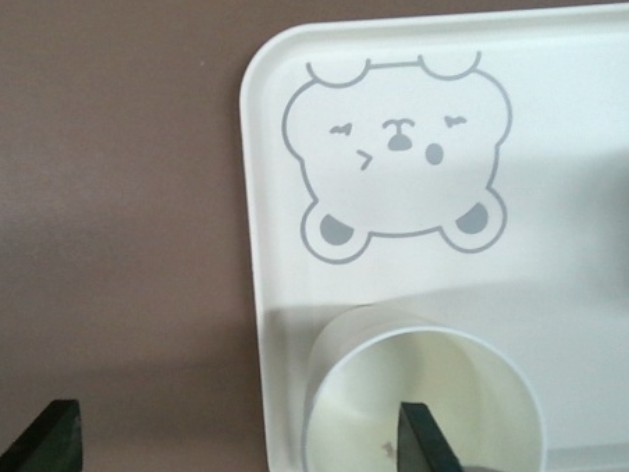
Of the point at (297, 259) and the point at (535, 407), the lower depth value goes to the point at (535, 407).
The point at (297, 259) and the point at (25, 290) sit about 12 centimetres from each other.
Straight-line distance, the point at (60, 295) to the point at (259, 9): 16 centimetres.
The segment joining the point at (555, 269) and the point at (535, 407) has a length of 7 centimetres.
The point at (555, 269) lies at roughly 26 centimetres from the camera.
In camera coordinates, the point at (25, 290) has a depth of 24 centimetres.
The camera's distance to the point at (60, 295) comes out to 24 centimetres.
